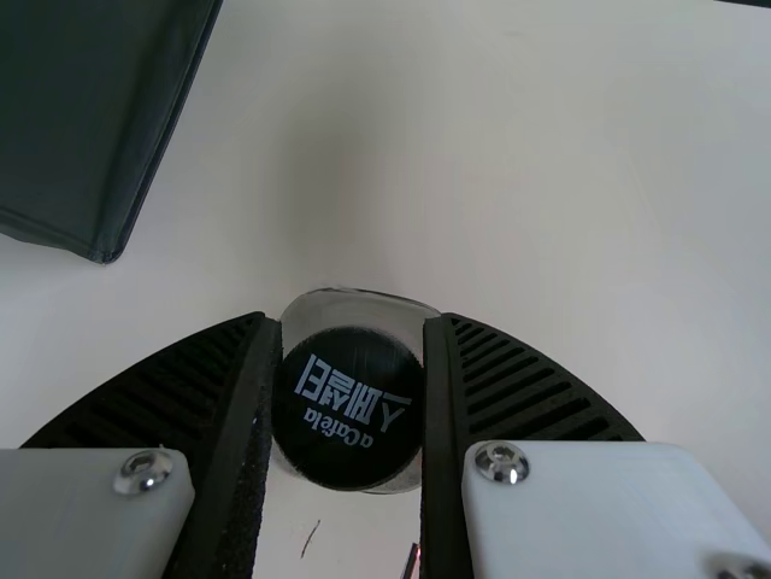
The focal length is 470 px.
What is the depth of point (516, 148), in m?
0.298
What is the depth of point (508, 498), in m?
0.062
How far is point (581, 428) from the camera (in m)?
0.082
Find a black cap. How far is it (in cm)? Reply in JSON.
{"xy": [349, 386], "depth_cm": 11.3}
